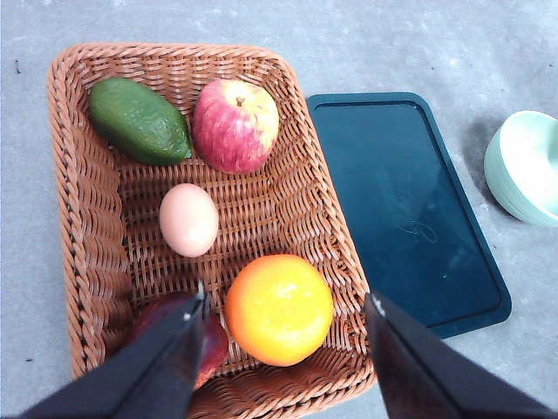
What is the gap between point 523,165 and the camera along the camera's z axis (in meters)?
0.498

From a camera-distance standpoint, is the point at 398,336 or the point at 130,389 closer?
the point at 130,389

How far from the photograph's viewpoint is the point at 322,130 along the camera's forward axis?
0.422m

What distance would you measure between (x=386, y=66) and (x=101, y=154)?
0.350 meters

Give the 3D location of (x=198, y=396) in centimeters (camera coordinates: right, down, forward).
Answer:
(-6.2, 12.7, 26.9)

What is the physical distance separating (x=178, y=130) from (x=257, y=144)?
64 millimetres

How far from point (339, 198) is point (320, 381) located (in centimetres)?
18.2

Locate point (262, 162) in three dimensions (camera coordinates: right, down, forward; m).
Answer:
(-0.023, -0.039, 0.339)

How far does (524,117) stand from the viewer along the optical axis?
17.79 inches

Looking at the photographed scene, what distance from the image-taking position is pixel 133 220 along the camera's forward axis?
0.318 metres

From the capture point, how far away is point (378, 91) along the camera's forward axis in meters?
0.475

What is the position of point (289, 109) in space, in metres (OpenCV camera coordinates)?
(-0.001, -0.088, 0.353)

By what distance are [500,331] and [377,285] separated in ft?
0.450

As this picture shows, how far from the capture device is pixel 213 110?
30.2 centimetres

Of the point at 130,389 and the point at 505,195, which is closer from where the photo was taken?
the point at 130,389

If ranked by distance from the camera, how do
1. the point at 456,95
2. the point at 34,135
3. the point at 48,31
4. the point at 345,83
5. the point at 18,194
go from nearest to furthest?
the point at 18,194 < the point at 34,135 < the point at 48,31 < the point at 345,83 < the point at 456,95

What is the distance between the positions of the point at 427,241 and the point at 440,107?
0.188m

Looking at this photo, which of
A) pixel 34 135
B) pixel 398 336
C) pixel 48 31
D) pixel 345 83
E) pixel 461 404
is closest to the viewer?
pixel 461 404

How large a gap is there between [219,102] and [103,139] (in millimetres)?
104

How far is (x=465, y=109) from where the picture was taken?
1.666 ft

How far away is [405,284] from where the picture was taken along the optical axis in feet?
1.247

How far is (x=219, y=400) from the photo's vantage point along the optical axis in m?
0.259

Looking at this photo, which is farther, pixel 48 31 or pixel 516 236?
pixel 516 236
